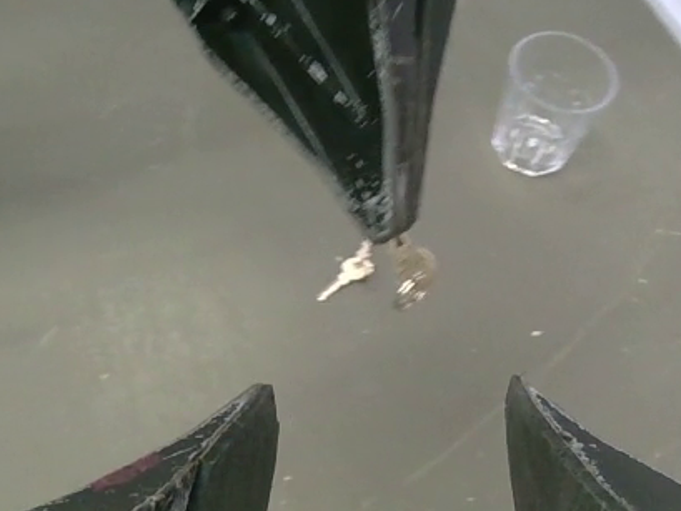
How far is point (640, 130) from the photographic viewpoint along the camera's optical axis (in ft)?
1.93

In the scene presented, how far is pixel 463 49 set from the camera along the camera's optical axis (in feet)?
2.06

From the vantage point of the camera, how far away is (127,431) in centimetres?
43.6

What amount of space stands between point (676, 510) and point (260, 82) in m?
0.15

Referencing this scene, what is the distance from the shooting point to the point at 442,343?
1.556ft

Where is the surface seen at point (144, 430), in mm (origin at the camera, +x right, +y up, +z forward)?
(-129, -116, 437)

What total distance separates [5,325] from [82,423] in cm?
9.3

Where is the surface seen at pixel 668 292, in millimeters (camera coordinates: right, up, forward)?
(266, -29, 503)

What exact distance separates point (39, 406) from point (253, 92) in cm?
34.1

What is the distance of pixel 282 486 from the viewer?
42.0 cm

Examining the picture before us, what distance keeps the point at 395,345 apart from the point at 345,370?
0.135 ft

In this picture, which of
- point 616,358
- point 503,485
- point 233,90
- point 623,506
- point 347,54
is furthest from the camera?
point 233,90

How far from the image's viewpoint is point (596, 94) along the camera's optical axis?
1.655 ft

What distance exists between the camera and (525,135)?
520 millimetres

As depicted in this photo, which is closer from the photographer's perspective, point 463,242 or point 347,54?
point 347,54

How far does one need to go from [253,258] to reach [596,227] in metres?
0.28

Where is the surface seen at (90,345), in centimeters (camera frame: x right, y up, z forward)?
(-17.1, -6.3, 46.5)

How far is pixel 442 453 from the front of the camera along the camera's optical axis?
433mm

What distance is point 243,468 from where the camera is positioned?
0.11 metres

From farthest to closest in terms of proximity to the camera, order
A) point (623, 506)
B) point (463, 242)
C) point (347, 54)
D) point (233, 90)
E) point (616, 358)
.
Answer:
point (233, 90)
point (463, 242)
point (616, 358)
point (347, 54)
point (623, 506)

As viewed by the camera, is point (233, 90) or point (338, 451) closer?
point (338, 451)

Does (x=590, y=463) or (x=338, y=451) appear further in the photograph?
(x=338, y=451)

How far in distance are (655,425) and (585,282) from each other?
4.83 inches
